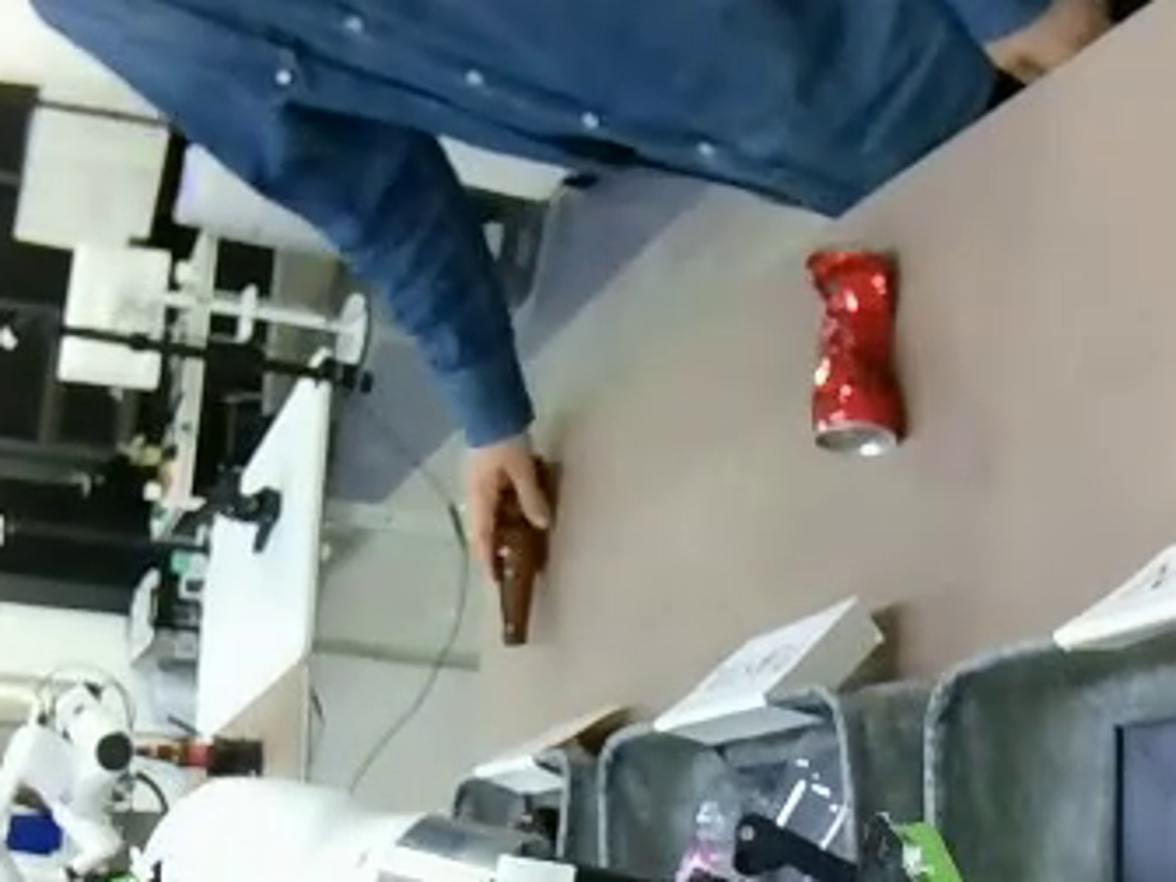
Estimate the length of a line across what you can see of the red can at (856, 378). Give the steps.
Actual span ≈ 12.7 cm
Edge pixels: (853, 252), (858, 452)
Span in the image = √((858 − 853)² + (452 − 252)²) = 200 px
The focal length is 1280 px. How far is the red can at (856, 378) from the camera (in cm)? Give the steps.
Depth = focal length × actual span / span in the image = 1280 × 12.7 / 200 = 81.3 cm
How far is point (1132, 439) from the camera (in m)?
0.578
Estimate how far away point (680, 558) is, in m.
1.004
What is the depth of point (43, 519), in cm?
608.2
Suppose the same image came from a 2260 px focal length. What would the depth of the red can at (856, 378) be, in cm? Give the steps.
Depth = focal length × actual span / span in the image = 2260 × 12.7 / 200 = 143.5 cm
